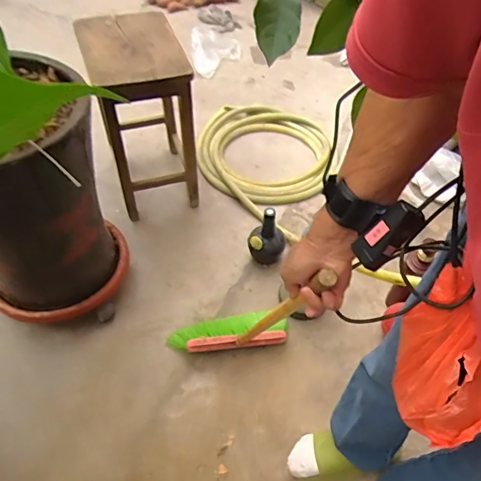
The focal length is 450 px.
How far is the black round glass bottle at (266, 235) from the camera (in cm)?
123.2
